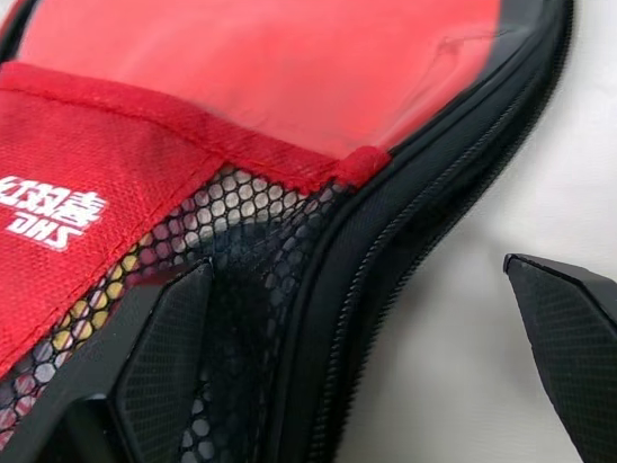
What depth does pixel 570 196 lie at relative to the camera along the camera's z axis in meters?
0.118

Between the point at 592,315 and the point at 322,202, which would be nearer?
the point at 592,315

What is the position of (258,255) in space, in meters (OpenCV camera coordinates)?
(-0.011, 0.005, 0.099)

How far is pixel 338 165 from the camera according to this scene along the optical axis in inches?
4.31

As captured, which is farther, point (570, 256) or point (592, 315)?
point (570, 256)

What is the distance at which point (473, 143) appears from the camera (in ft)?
0.374

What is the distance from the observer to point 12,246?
0.105m

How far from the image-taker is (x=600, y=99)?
0.423 feet

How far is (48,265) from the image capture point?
0.102 m

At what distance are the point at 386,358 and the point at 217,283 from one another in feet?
0.148

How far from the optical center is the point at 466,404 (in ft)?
0.337

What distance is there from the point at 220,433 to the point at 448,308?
0.199ft

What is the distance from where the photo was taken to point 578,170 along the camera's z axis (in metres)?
0.121

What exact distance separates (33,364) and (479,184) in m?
0.116

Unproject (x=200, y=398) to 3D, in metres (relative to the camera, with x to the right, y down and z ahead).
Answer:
(-0.022, 0.034, 0.090)

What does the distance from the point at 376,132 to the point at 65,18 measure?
112 mm

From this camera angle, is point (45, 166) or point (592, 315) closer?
point (592, 315)

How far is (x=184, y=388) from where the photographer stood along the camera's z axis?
3.21 inches

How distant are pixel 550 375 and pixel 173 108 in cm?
10.8

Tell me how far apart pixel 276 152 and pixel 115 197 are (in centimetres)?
4.1

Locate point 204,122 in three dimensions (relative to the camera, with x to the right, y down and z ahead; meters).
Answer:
(-0.028, -0.029, 0.118)
